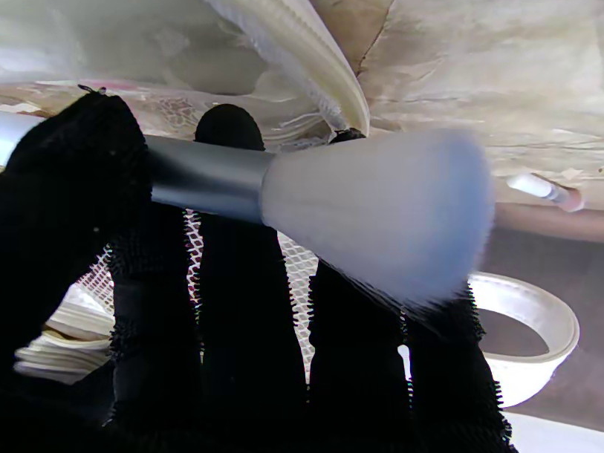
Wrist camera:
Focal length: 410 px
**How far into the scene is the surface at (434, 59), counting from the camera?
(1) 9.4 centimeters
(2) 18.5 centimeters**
1

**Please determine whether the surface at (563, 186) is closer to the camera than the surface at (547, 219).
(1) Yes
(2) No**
1

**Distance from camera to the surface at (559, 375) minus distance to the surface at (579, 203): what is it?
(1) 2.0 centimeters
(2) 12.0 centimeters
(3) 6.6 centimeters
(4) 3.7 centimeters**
2

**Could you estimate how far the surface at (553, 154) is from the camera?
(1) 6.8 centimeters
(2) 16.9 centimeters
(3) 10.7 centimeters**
2

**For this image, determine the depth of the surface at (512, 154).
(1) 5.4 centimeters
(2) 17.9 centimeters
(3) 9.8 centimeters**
2

